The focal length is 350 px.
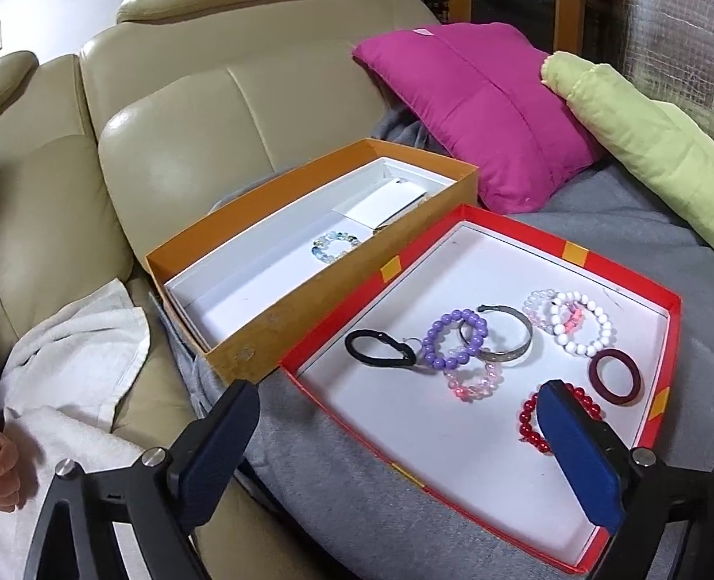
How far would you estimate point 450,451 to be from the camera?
0.218 meters

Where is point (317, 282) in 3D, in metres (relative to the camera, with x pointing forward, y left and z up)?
(0.288, 0.032, 0.006)

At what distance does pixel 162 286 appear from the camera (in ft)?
1.068

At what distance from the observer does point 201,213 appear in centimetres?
44.8

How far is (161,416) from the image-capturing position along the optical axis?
0.950ft

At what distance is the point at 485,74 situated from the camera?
422 mm

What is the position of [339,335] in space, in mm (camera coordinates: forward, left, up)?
(309, 16, -40)

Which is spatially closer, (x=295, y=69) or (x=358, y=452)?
(x=358, y=452)

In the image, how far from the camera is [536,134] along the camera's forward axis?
1.351ft

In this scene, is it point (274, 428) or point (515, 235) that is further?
point (515, 235)

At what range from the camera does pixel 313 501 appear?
22.8 cm

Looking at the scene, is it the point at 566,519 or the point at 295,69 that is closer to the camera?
the point at 566,519

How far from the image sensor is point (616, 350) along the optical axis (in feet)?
0.757

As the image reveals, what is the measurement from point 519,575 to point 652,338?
0.235m

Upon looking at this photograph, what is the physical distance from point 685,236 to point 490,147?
0.326 meters

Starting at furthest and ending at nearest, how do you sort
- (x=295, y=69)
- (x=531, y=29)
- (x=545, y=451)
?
1. (x=531, y=29)
2. (x=295, y=69)
3. (x=545, y=451)

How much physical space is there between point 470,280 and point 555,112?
0.325 metres

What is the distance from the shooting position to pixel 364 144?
50.2cm

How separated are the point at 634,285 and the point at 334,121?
0.478 meters

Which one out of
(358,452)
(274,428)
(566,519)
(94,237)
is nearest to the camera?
(566,519)

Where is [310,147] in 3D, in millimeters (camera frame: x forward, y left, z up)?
(502, 74, 214)

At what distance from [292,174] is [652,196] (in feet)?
1.795

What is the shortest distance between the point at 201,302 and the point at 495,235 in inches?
13.06
